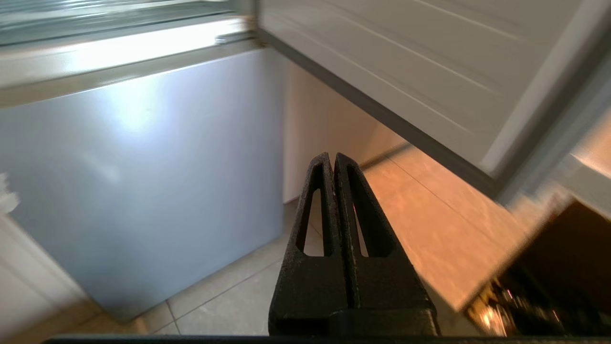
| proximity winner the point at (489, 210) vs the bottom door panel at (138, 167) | bottom door panel at (138, 167) |
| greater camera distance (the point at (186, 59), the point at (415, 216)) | point at (415, 216) |
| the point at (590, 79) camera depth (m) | 0.260 |
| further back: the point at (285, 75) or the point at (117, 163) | point at (285, 75) |
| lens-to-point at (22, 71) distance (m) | 0.505 |
